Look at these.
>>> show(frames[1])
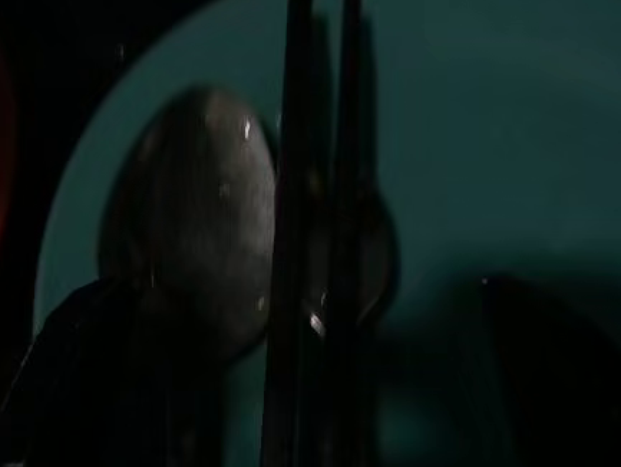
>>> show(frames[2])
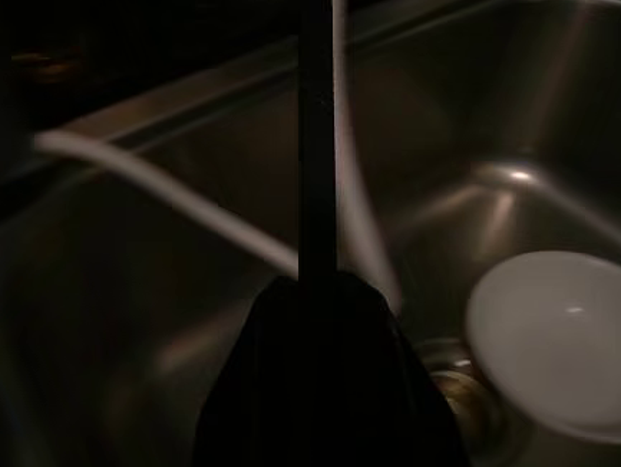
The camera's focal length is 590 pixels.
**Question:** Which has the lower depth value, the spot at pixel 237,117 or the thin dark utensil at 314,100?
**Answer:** the thin dark utensil at 314,100

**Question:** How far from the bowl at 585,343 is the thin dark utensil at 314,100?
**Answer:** 41.1 centimeters

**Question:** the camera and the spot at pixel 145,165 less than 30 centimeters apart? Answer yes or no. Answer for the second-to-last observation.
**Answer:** yes

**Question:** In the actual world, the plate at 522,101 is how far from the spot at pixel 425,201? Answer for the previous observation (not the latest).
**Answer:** 4.2 centimeters

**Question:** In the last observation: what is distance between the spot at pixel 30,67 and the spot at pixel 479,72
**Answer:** 33.1 centimeters

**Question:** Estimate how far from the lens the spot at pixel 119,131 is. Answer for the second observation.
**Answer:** 30.4 centimeters

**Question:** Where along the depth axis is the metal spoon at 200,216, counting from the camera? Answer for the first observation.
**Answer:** 13.4 centimeters

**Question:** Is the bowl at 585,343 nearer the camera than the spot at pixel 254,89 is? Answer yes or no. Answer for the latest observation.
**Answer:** no

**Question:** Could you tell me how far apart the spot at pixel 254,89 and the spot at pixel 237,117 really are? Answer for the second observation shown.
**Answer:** 2.0 centimeters

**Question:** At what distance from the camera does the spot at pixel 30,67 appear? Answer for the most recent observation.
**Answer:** 28.1 centimeters

